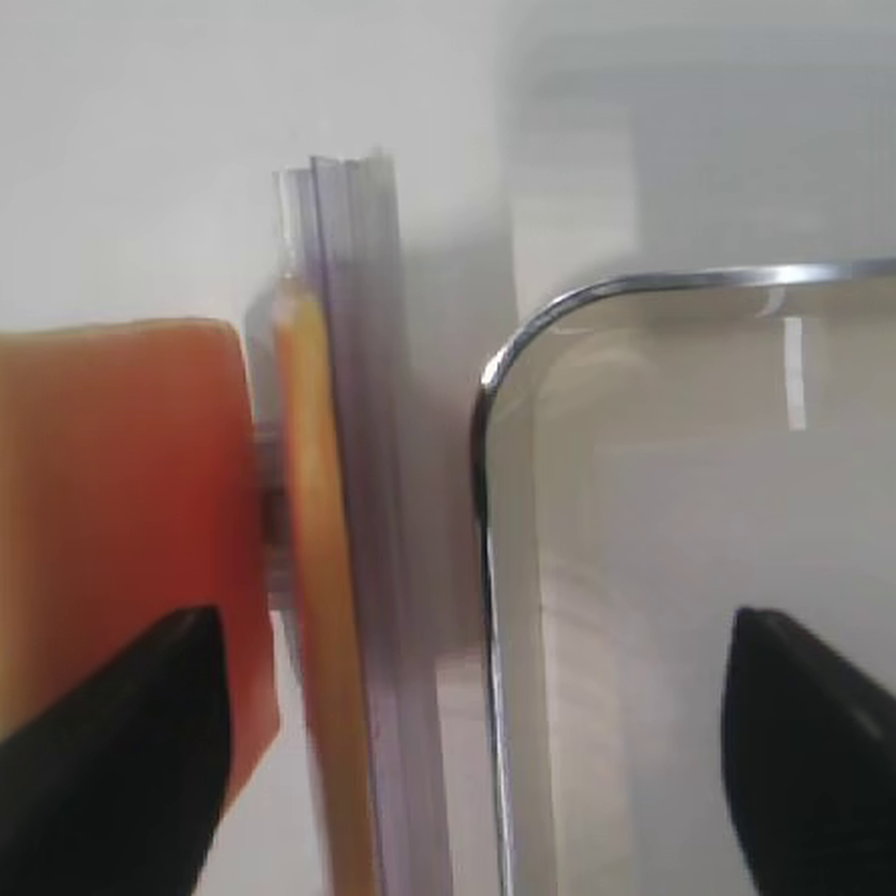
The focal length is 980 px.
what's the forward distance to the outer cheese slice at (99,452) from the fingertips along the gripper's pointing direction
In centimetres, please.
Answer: 1.2 cm
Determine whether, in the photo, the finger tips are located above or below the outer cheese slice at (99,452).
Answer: below
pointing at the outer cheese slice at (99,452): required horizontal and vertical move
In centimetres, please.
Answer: left by 4.7 cm, up by 2.1 cm
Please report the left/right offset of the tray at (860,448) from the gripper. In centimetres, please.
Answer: right by 7.5 cm
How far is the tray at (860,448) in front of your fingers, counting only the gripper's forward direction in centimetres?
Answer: 7.1 cm
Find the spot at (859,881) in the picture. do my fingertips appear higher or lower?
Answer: higher
